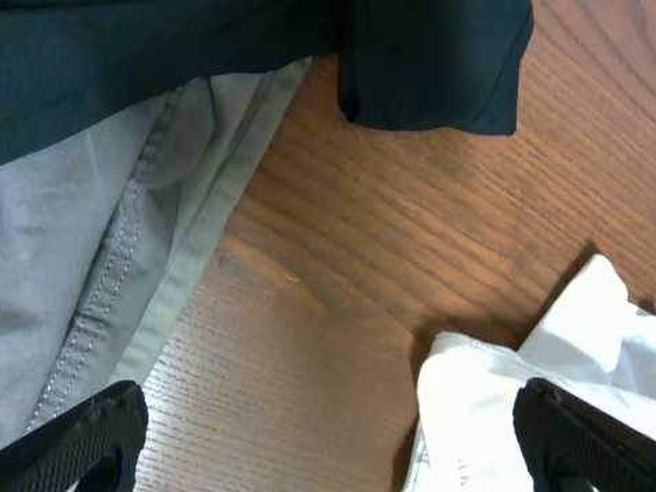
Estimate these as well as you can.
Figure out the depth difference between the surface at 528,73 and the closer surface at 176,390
about 3.9 cm
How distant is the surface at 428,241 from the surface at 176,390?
about 14.7 cm
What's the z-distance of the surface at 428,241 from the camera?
about 24.0 cm
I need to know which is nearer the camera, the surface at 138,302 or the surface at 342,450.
the surface at 138,302
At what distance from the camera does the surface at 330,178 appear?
about 22.1 cm
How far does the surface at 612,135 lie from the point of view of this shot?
about 27.0 cm
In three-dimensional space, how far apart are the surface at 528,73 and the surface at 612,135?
about 7.3 cm
